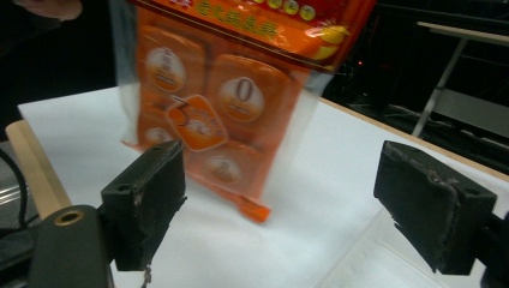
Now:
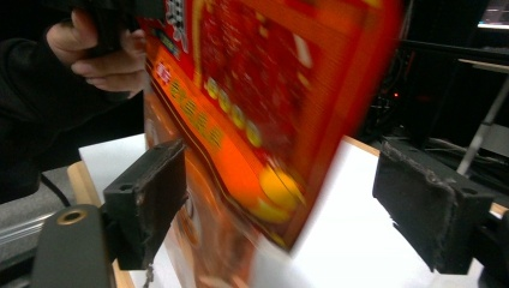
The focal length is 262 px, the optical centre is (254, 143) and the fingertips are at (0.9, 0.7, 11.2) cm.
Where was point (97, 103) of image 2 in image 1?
[20, 30]
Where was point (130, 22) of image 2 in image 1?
out of view
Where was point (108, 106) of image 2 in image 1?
[33, 32]
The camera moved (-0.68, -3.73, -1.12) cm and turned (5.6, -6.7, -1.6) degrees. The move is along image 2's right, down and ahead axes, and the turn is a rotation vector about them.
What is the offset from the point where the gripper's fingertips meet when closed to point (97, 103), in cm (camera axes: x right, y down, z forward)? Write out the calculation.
Match in image 1: (20, 30)
Lens distortion: small
With the camera's turn undone = (20, 30) rotated by (-5.6, 6.7, 1.6) degrees = (79, 62)
Shift in y = 62 - 103 = -41 px
Pixels from centre = 62 - 143 = -81 px
Depth = (focal length * move down - pixels from centre * move ahead) / shift = (262 * (-3.73) - (-81) * (-1.12)) / (-41) = (-977.26 - 90.72) / (-41) = -1067.98 / (-41) = 26.0 cm
Right of the camera = (x - centre x) * depth / focal length = (97 - 254) * 26.0 / 262 = -15.6 cm
Down from the camera = (y - centre y) * depth / focal length = (103 - 143) * 26.0 / 262 = -4.0 cm
From the fingertips = (right, down, depth) - fingertips = (-15.6, -4.0, 26.0) - (0.9, 0.7, 11.2) = (-16.5, -4.7, 14.8) cm
Between the fingers? no
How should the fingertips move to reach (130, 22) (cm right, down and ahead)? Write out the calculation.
Match in image 1: out of view, so can't triangulate
Depth: about 20.5 cm
Right of the camera: about -9.8 cm
Down from the camera: about -9.6 cm
From the fingertips = (right, down, depth) - fingertips = (-9.8, -9.6, 20.5) - (0.9, 0.7, 11.2) = (-10.7, -10.3, 9.3) cm
Between the fingers? no
